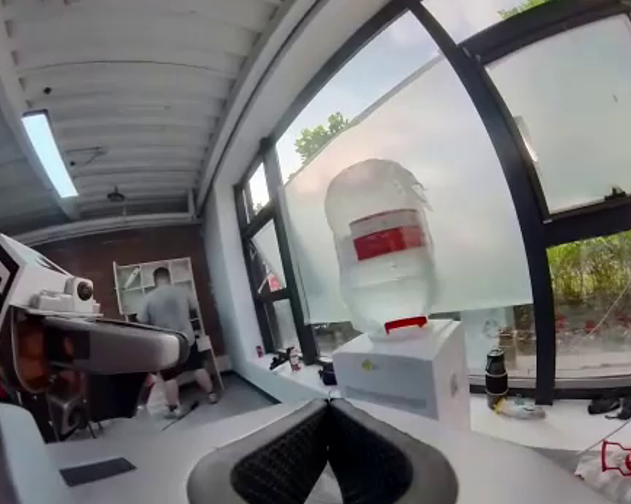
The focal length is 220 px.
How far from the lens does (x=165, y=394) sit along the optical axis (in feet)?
6.045

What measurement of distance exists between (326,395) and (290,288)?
0.998m

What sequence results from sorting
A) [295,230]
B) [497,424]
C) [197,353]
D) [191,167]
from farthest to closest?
[191,167], [197,353], [295,230], [497,424]

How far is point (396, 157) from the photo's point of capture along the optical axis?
1.134 meters

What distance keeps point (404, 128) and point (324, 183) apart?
676 mm

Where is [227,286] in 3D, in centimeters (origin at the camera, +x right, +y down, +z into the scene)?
(-105.6, 39.3, 253.9)

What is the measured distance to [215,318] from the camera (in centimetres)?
301.8

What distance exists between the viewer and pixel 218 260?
2727 mm

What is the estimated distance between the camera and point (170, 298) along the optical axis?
207.5 centimetres

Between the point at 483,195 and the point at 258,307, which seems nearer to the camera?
the point at 483,195

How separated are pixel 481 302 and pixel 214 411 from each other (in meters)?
2.492

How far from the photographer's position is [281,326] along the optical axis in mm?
2335

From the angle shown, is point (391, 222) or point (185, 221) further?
point (185, 221)

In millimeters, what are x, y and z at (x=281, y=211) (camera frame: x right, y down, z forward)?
(-306, -369, 2006)

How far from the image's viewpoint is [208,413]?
1784 mm

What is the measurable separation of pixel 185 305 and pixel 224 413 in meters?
1.218

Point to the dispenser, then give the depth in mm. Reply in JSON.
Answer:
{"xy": [407, 362], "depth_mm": 409}

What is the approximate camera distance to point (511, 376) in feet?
2.183
